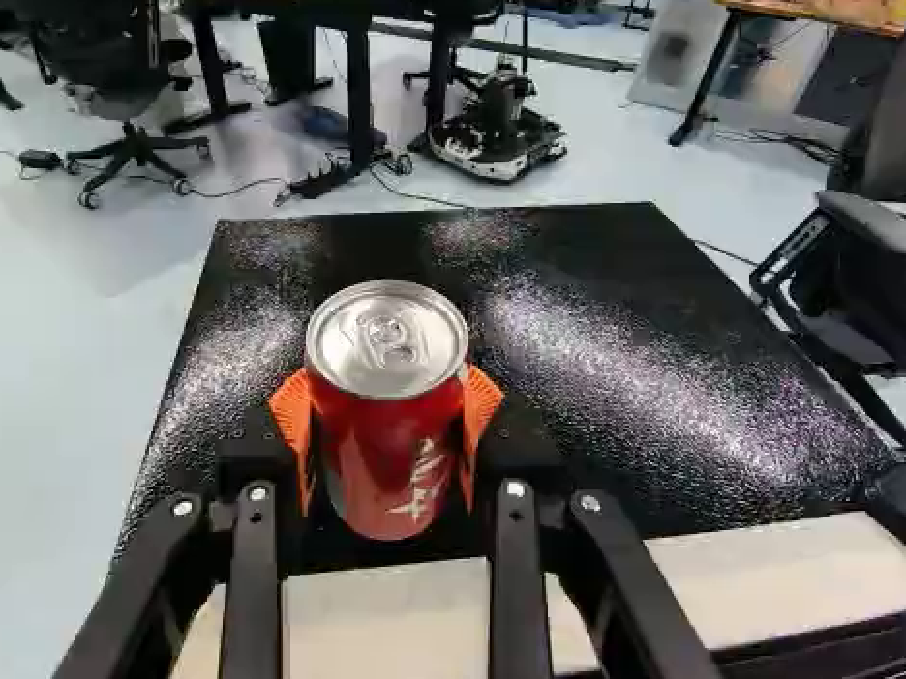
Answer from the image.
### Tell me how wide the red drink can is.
About 1.9 in.

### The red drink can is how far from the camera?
About 6.1 in.

